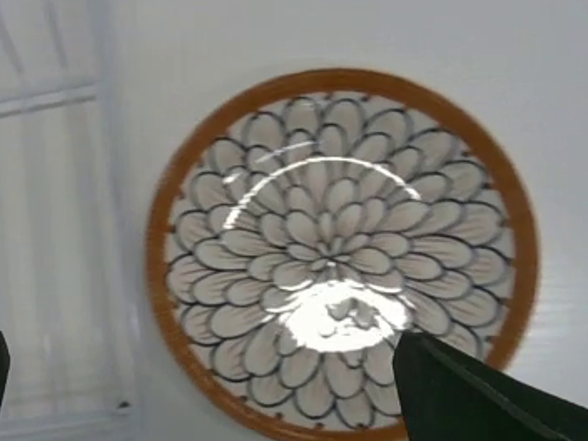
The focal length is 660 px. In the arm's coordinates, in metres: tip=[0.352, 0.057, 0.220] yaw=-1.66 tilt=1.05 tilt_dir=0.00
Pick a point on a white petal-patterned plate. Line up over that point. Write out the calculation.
White petal-patterned plate: at (339, 212)
Spot straight below the gripper: (257, 363)
Error right in the picture ≈ 0.049 m
Error up in the picture ≈ 0.085 m
Picture right, in the arm's axes = (cos(yaw), sin(yaw)) = (cos(-1.66), sin(-1.66)) = (-0.089, -0.996)
Picture up, in the arm's axes = (-sin(yaw), cos(yaw)) = (0.996, -0.089)
Move = error right × picture right + error up × picture up = 0.049 × (-0.089, -0.996) + 0.085 × (0.996, -0.089) = (0.080, -0.056) m
New position = tip + move = (0.352, 0.057) + (0.080, -0.056) = (0.432, 0.001) m
Distance to move = √(0.080² + (-0.056)²) = 0.098 m
Lined up before moving (within 0.02 m)? 0.098 ≥ 0.02, so no
